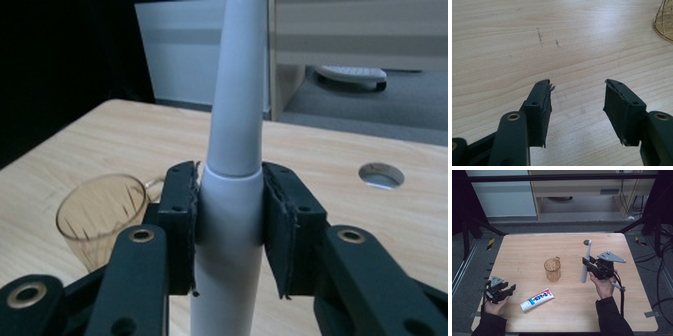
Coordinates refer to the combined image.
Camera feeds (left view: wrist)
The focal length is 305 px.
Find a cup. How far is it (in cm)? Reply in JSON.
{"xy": [102, 216], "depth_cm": 29.1}
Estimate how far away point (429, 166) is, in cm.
36.9
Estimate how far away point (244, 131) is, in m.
0.08
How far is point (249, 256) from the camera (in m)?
0.10
